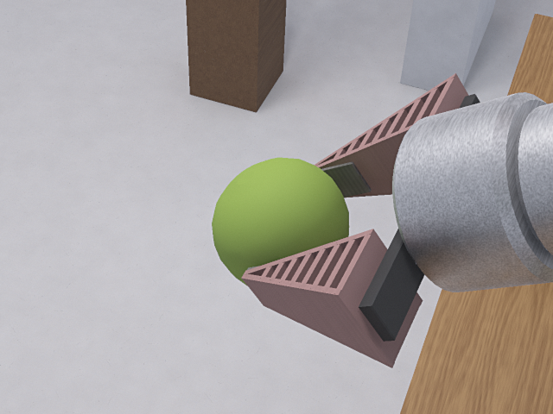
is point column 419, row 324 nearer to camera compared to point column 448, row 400 no
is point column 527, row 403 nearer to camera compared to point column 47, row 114 yes
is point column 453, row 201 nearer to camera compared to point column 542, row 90 yes
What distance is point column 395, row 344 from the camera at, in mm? around 338 mm
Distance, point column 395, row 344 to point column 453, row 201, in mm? around 59 mm
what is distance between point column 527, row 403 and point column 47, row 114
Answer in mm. around 1630 mm
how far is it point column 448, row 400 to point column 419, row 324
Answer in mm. around 1049 mm
